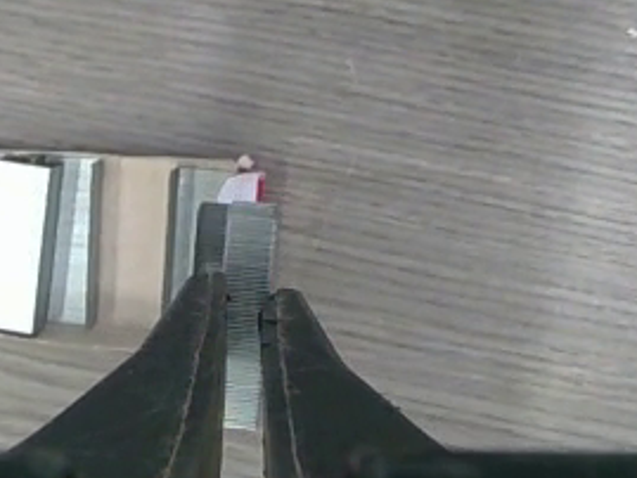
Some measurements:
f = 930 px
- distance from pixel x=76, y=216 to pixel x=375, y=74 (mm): 68
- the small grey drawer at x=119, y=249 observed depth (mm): 194
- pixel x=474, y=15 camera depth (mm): 185
